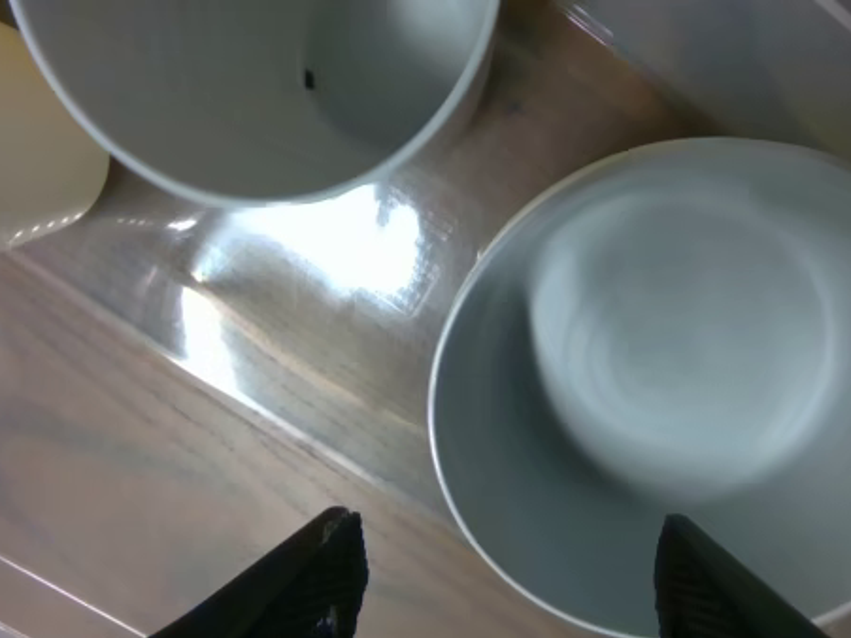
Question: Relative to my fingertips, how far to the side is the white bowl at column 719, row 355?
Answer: 0.070 m right

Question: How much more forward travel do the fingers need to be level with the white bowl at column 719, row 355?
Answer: 0.106 m

